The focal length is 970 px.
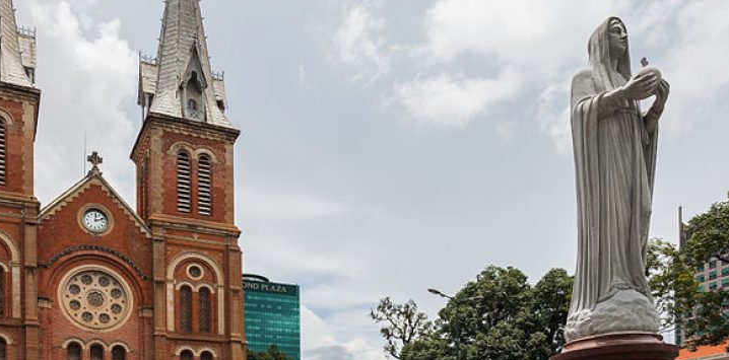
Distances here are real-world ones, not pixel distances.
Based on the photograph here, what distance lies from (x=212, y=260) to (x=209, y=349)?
4.40 m

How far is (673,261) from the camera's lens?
29.6 metres

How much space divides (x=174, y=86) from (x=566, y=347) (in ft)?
138

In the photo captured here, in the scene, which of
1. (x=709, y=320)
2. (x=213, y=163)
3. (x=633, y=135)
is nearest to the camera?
(x=633, y=135)

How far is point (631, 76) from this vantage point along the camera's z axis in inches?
418

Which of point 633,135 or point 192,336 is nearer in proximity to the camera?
point 633,135

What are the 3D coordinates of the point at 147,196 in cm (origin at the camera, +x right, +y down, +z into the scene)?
(-1078, 81, 4804)

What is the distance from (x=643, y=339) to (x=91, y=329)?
37858 millimetres

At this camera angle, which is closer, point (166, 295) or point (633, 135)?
point (633, 135)

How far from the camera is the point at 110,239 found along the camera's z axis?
45436 mm

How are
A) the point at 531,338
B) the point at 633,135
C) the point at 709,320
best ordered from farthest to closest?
the point at 531,338 > the point at 709,320 > the point at 633,135

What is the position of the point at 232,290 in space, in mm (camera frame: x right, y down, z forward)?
(-6488, 5420, 47389)

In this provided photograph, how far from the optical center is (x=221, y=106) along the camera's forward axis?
51.2 meters

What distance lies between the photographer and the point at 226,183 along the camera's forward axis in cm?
4887

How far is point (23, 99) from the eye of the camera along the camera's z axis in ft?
145

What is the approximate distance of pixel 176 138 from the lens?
48124 millimetres

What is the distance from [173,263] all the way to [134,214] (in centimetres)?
297

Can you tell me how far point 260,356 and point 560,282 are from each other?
117 ft

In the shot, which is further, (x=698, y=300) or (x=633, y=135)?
(x=698, y=300)

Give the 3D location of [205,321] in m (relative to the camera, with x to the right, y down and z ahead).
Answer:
(-7.68, 6.87, 46.73)

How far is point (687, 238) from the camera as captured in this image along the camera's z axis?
30.6 meters

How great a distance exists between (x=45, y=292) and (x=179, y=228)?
23.7ft

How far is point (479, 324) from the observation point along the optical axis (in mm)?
42671
